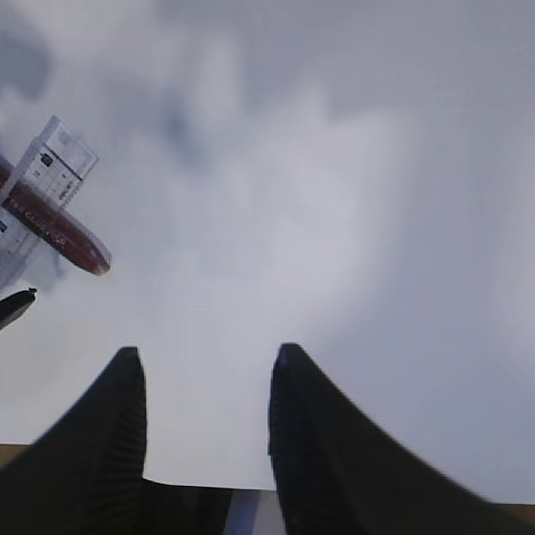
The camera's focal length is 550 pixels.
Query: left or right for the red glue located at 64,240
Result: left
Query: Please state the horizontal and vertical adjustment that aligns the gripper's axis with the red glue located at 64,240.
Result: 6.7cm left, 3.7cm down
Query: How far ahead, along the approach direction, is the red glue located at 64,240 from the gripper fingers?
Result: 15.2cm
